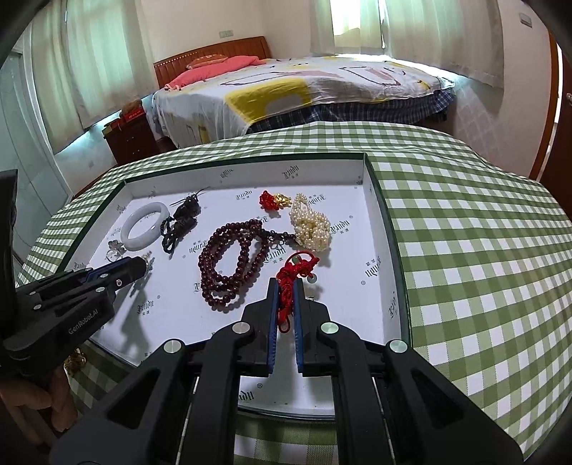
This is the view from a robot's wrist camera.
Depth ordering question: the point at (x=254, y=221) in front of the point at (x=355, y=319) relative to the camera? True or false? false
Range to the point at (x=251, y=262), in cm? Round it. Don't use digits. sixteen centimetres
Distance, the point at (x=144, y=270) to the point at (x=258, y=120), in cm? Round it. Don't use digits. forty-one centimetres
